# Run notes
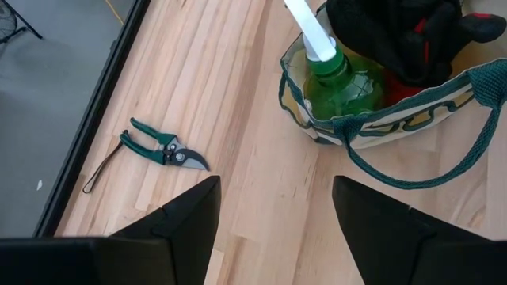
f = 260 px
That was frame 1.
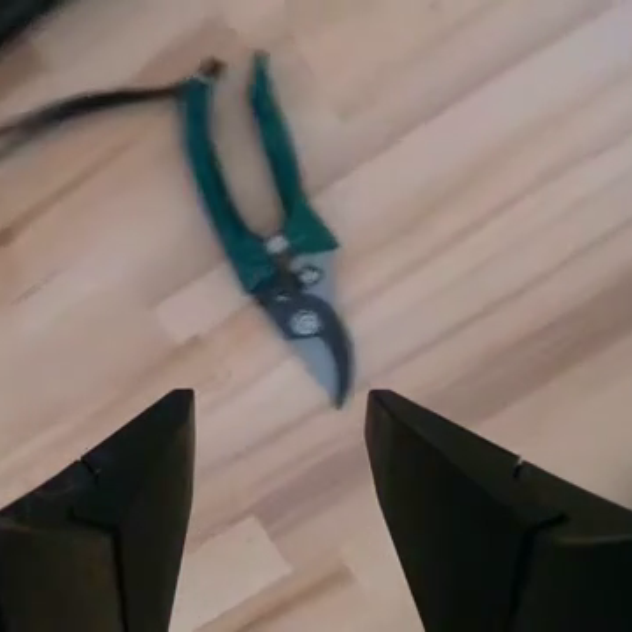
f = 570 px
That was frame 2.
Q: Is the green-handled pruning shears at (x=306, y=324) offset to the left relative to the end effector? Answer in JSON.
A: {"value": false}
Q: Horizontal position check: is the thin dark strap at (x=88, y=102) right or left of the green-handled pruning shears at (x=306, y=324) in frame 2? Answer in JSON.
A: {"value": "left"}
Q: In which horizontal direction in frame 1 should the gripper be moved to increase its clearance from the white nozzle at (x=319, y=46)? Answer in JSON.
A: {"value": "left"}
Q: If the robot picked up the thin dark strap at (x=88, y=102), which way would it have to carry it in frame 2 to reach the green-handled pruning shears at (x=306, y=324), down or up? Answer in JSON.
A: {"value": "down"}
